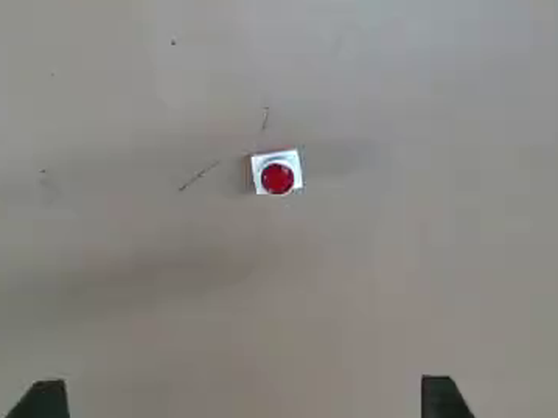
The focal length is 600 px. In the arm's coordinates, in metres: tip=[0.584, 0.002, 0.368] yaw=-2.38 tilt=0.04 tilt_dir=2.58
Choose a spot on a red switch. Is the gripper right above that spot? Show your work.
Red switch: pixel (277, 176)
Spot straight below the gripper: (269, 188)
Error right in the picture ≈ 0.006 m
Error up in the picture ≈ 0.008 m
Picture right, in the arm's axes = (cos(yaw), sin(yaw)) = (cos(-2.38), sin(-2.38)) = (-0.724, -0.690)
Picture up, in the arm's axes = (-sin(yaw), cos(yaw)) = (0.690, -0.724)
Move = error right × picture right + error up × picture up = 0.006 × (-0.724, -0.690) + 0.008 × (0.690, -0.724) = (0.001, -0.010) m
Target = tip + move = (0.584, 0.002) + (0.001, -0.010) = (0.585, -0.008) m
Length of the move = √(0.001² + (-0.010)²) = 0.010 m
Lined up (within 0.02 m)? 0.010 < 0.02, so yes
